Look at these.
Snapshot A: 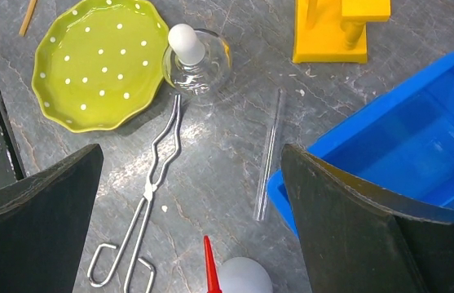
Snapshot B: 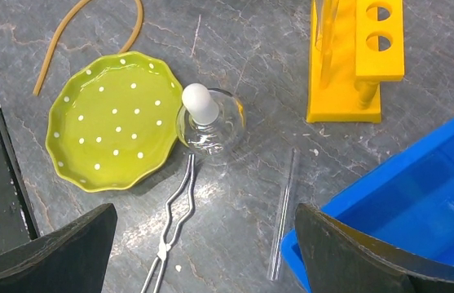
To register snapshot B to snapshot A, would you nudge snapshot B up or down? Up
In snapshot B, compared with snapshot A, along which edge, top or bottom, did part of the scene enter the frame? Top
